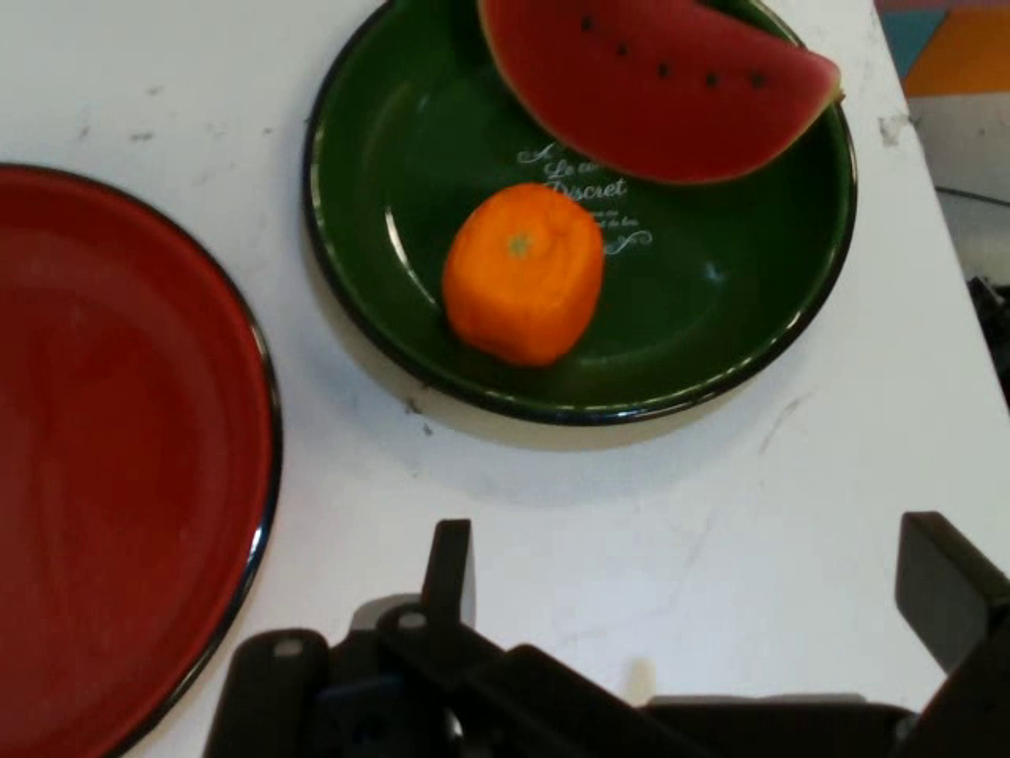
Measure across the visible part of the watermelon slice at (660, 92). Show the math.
Real span ~ 13.3 cm
Endpoints: (513, 92), (840, 92)
Apparent span = 840 - 513 = 327 px
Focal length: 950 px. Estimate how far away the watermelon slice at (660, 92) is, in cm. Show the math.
Depth = focal length * real span / apparent span = 950 * 13.3 / 327 = 38.6 cm
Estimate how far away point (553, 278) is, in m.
0.348
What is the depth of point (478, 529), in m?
0.364
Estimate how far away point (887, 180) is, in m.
0.426
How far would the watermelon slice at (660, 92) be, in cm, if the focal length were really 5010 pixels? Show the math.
Depth = focal length * real span / apparent span = 5010 * 13.3 / 327 = 203.8 cm
